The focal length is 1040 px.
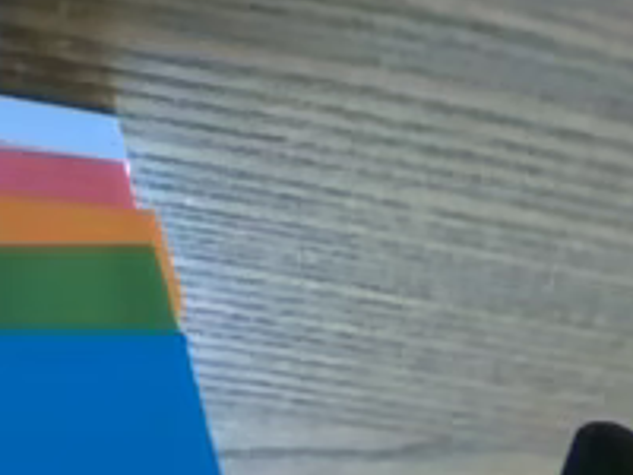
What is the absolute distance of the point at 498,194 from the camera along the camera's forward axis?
0.222 metres

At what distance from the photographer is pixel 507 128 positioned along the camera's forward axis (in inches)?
8.54

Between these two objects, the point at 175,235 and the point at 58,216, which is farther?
the point at 175,235

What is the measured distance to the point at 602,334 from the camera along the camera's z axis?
24.1 centimetres

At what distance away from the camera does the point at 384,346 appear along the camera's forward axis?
0.230 meters

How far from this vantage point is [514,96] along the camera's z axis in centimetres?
21.5

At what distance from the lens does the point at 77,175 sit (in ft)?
0.518

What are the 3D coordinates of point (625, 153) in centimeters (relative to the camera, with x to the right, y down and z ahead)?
(5.9, -1.7, 22.6)

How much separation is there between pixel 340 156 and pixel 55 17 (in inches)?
2.46

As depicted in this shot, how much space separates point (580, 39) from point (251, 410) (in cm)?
9.9

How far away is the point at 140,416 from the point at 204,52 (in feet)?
0.366

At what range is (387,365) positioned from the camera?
232 mm

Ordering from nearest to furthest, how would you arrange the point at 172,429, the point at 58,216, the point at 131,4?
the point at 172,429, the point at 58,216, the point at 131,4

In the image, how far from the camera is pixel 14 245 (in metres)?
0.124

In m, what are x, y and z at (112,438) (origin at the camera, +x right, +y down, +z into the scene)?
(-0.018, 0.018, 0.092)

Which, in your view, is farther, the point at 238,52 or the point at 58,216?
the point at 238,52

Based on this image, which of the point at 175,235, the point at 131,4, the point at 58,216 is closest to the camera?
the point at 58,216

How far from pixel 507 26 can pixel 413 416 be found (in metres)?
0.085

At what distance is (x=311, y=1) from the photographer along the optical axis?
0.645 feet

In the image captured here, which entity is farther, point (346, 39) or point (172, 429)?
point (346, 39)

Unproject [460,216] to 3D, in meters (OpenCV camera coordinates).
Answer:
(0.027, -0.005, 0.222)

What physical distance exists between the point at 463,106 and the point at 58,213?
0.326ft
